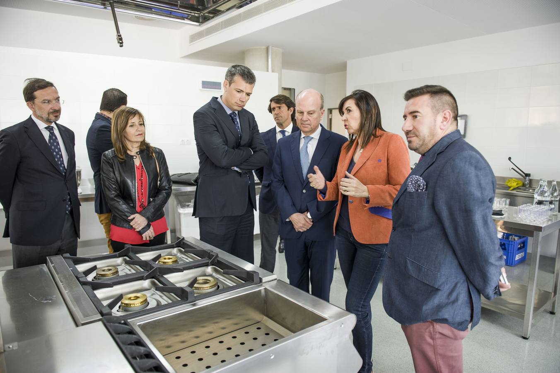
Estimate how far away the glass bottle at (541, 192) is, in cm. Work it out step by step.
Endpoints: (542, 179), (542, 204)
Actual span ≈ 22.3 cm
Apparent span = 204 - 179 = 25 px
Focal length ≈ 370 px
Depth = focal length · actual span / apparent span = 370 · 22.3 / 25 = 330.0 cm
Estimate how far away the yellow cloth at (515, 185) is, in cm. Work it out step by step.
Endpoints: (507, 186), (521, 180)
Actual span ≈ 20.8 cm
Apparent span = √((521 - 507)² + (186 - 180)²) = 15 px
Depth = focal length · actual span / apparent span = 370 · 20.8 / 15 = 513.1 cm
